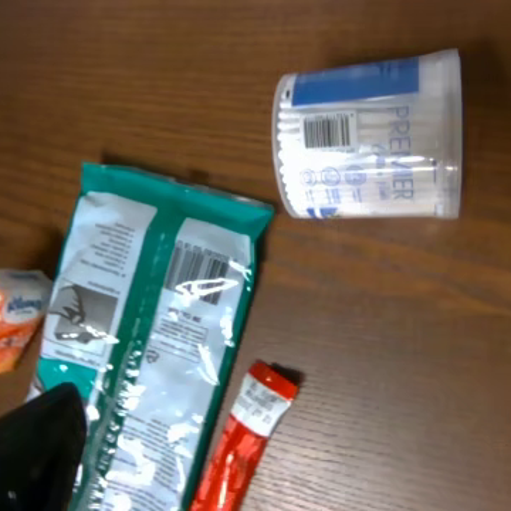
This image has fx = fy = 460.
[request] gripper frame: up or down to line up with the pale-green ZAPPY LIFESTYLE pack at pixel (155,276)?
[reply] down
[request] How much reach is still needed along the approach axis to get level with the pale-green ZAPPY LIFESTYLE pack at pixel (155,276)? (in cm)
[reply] 18.1cm
